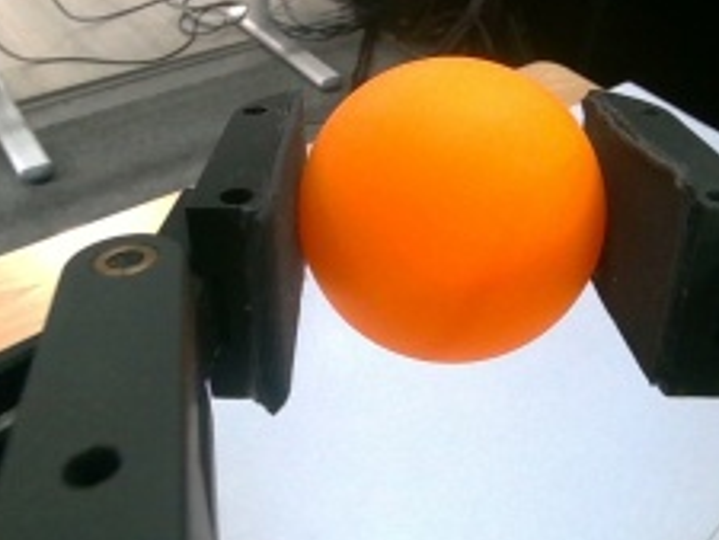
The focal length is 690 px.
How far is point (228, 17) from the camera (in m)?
2.183
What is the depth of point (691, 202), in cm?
8.2
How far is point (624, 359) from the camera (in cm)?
42.5
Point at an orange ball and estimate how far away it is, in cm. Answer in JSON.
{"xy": [452, 199], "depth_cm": 9.5}
